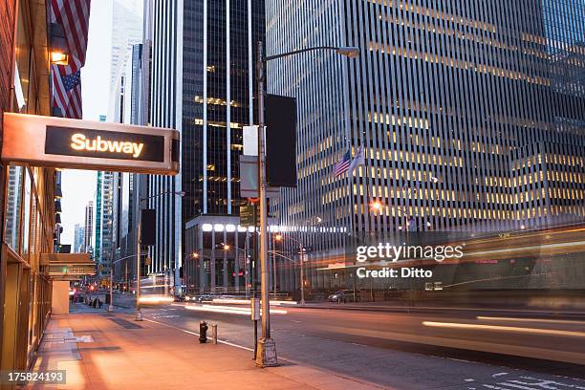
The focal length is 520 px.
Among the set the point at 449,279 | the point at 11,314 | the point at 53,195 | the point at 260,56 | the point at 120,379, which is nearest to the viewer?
the point at 11,314

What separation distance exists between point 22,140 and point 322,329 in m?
24.5

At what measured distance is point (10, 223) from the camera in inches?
328

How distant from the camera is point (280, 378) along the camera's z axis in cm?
1323

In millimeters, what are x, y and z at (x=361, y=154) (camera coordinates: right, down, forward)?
(7458, -4372, 56031)

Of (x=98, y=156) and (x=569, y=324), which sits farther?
(x=569, y=324)

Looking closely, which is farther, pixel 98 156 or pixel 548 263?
pixel 548 263

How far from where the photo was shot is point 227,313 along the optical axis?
53.4 m

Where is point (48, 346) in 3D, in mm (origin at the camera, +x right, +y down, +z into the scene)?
(-10027, 6220, 21375)

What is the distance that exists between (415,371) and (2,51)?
12561 millimetres

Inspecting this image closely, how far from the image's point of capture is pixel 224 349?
19.9 meters

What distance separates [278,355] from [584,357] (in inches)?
384

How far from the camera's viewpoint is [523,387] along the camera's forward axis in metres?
11.7

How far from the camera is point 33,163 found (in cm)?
640

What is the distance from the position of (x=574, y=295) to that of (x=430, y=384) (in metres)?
8.27

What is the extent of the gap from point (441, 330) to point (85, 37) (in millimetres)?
19292

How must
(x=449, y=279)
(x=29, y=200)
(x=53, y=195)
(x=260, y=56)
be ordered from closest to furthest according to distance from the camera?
(x=29, y=200)
(x=260, y=56)
(x=449, y=279)
(x=53, y=195)

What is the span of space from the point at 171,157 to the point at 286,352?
559 inches

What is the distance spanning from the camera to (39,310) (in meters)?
20.8

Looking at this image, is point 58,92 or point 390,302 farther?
point 390,302

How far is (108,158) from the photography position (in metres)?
6.57

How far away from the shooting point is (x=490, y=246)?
822 inches

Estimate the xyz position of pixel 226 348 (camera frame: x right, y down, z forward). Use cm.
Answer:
(-258, 597, 2025)
